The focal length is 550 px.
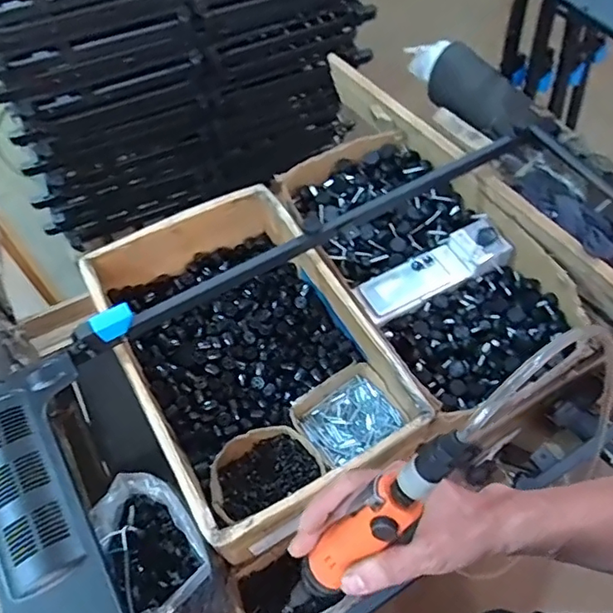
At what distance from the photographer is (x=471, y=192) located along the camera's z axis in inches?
40.94

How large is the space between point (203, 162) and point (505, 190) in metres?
1.24

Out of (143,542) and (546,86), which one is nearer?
(143,542)

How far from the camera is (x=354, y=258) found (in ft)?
3.44

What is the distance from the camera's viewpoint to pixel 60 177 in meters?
1.66

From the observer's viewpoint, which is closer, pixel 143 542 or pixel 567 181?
pixel 143 542

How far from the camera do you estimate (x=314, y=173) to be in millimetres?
1098

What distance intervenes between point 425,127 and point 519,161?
0.626 ft

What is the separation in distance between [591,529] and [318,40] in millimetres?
2066

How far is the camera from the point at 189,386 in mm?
901

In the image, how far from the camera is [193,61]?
61.10 inches

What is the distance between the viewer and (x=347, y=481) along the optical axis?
1.361ft

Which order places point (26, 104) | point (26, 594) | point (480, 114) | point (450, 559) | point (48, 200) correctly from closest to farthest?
point (450, 559) < point (26, 594) < point (480, 114) < point (26, 104) < point (48, 200)

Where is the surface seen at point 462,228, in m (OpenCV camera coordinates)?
(0.288, -0.143, 1.006)

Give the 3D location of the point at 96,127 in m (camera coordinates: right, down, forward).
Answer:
(-0.601, -0.513, 1.609)

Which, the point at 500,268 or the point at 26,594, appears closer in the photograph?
the point at 26,594

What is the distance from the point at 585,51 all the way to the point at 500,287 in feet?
2.14

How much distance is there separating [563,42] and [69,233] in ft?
5.29

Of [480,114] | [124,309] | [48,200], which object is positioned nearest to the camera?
[124,309]

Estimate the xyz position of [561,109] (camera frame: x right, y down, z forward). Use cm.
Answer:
(61.9, -47.8, 132.9)

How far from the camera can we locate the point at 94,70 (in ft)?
4.79

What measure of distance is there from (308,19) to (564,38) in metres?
1.17

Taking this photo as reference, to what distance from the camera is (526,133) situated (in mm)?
1004
